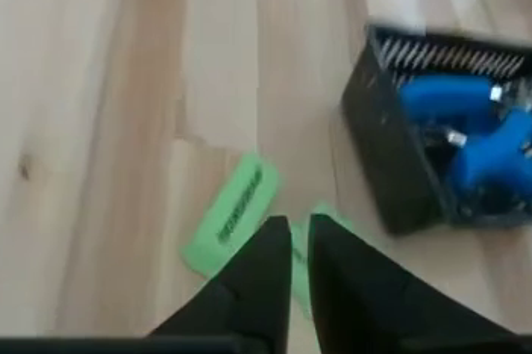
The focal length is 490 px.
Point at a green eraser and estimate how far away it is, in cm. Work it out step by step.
Pixel: (232, 218)
Edge pixels: (198, 271), (268, 165)
Size in the image = sqrt((268 - 198)^2 + (271 - 165)^2) = 127 px
Physical size ≈ 5.9 cm
Distance from the camera = focal length * physical size / size in the image = 490 * 5.9 / 127 = 22.8 cm
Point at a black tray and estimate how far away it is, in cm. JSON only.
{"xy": [403, 53], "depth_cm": 27.0}
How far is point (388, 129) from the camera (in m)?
0.238
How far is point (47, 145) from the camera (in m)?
0.206
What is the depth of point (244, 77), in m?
0.270
